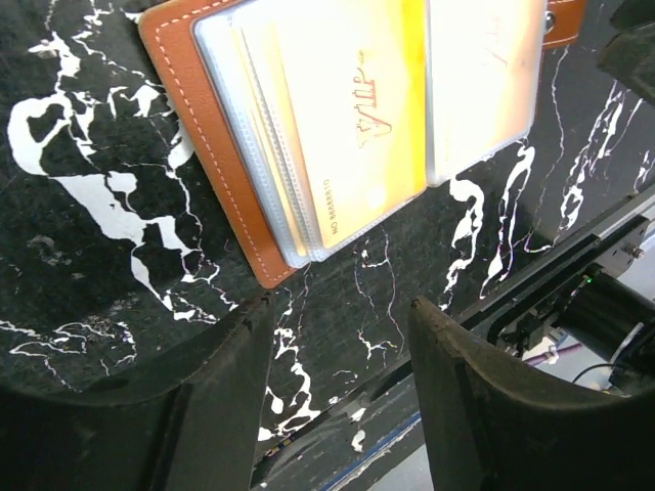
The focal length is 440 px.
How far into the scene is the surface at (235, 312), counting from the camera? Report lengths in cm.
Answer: 12.4 cm
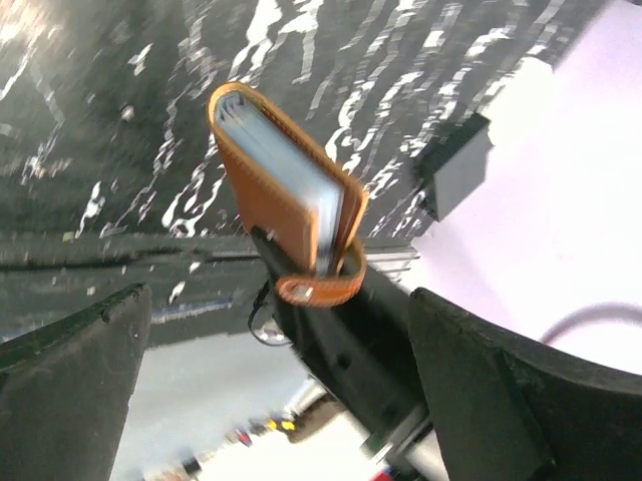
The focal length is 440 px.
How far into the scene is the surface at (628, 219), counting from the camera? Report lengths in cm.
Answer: 63.2 cm
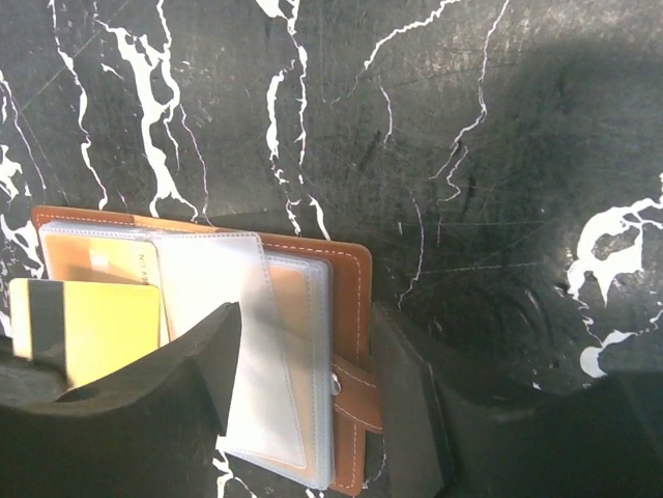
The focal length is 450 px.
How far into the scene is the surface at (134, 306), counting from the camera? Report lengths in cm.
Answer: 17.3 cm
